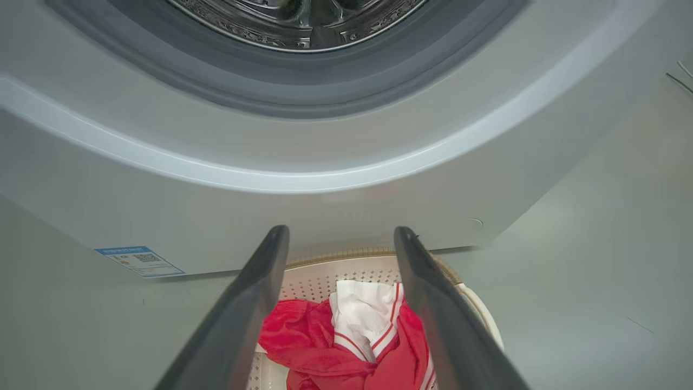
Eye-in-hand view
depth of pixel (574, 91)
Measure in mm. 204
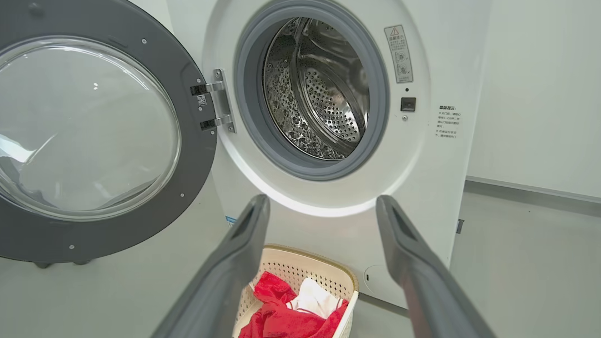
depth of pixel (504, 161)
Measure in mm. 876
